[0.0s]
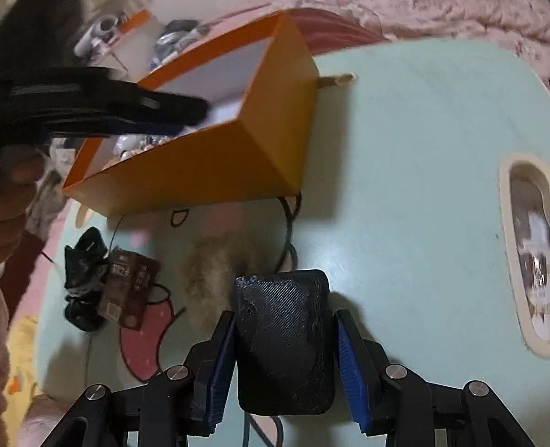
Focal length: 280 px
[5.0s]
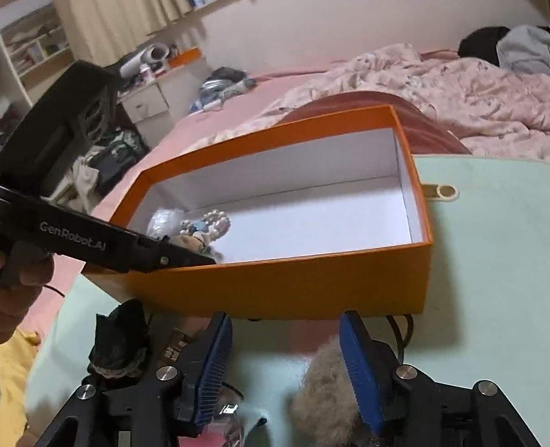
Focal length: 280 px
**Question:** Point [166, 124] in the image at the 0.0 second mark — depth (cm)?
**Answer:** 14.4

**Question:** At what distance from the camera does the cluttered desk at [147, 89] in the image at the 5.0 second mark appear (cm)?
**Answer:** 129.7

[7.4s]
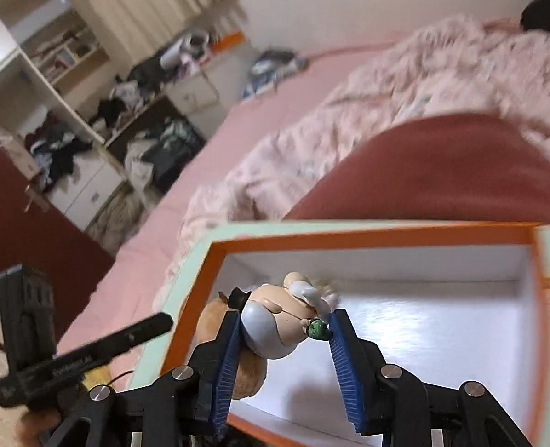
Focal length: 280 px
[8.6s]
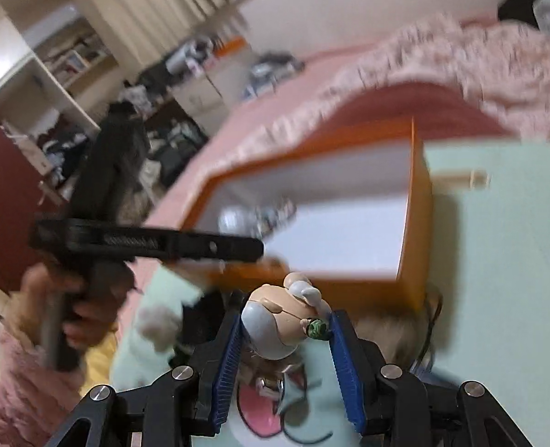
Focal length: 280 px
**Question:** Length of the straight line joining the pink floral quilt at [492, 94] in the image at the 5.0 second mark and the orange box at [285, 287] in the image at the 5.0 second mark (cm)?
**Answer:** 87.8

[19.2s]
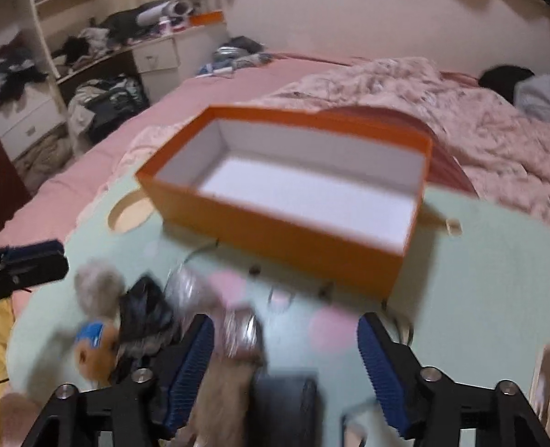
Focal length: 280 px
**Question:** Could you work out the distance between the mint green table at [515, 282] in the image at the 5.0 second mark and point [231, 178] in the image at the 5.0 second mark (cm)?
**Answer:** 24.2

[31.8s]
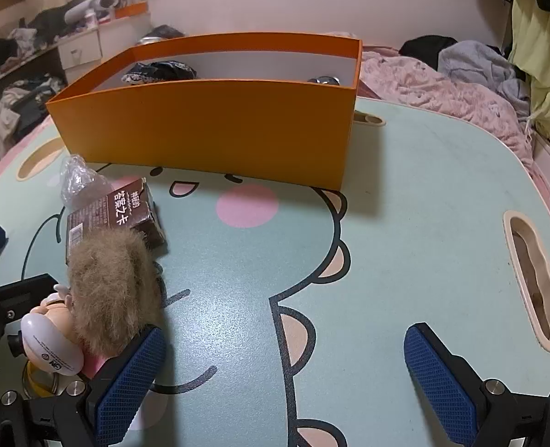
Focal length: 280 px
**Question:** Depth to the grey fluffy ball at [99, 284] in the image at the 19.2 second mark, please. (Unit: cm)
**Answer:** 20.4

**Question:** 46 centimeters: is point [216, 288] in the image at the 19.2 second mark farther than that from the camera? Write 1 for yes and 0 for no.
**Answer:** 0

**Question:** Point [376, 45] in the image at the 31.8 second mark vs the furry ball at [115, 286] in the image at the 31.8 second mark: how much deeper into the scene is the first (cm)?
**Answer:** 98.6

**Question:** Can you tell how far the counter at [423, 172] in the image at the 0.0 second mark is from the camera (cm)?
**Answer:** 13.7

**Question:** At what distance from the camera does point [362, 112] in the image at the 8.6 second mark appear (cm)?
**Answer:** 33.7

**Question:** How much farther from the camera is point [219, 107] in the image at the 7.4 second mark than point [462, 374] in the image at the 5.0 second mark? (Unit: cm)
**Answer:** 126.7

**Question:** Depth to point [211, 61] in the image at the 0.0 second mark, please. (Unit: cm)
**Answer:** 23.1

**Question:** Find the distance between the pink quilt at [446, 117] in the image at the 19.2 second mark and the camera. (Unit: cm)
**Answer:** 66.2

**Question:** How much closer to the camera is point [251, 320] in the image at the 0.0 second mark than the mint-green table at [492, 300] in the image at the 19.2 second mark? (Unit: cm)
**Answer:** 6.6

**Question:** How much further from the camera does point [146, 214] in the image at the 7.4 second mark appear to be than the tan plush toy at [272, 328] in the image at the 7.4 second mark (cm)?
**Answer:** 179.0

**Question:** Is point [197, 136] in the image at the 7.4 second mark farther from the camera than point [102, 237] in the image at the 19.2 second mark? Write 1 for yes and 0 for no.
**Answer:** 1

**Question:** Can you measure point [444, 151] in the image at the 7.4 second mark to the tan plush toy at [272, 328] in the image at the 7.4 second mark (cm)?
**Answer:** 22.9

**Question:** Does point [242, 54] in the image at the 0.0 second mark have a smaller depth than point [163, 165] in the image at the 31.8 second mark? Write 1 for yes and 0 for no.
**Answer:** 0

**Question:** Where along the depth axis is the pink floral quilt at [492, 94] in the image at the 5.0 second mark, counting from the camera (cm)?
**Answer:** 58.2

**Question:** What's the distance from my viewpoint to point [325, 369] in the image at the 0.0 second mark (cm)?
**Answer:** 9.5

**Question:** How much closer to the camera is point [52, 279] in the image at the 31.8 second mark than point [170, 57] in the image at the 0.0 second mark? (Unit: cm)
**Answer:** 110.4

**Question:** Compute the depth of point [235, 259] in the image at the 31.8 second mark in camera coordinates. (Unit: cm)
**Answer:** 13.6

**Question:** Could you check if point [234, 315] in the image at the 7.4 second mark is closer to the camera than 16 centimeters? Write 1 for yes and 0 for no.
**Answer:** 1

